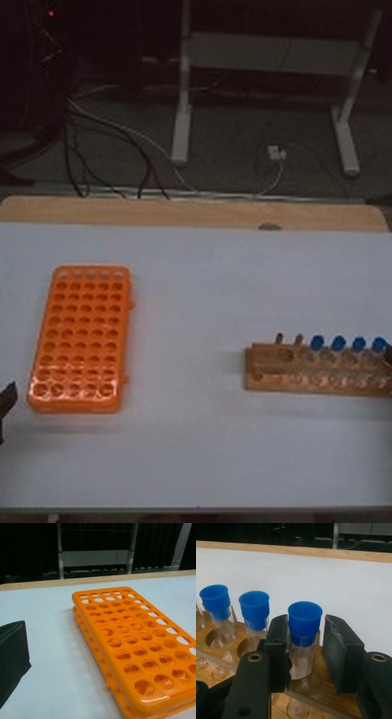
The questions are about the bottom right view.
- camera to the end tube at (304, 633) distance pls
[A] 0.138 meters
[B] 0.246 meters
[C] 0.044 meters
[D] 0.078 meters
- [D] 0.078 meters
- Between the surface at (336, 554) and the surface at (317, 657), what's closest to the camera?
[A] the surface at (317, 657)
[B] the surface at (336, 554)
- [A] the surface at (317, 657)
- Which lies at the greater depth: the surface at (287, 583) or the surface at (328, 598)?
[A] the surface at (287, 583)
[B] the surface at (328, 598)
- [A] the surface at (287, 583)
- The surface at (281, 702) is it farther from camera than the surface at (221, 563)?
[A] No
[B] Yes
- [A] No
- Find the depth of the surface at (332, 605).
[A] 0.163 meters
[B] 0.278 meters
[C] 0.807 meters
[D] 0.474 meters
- [B] 0.278 meters
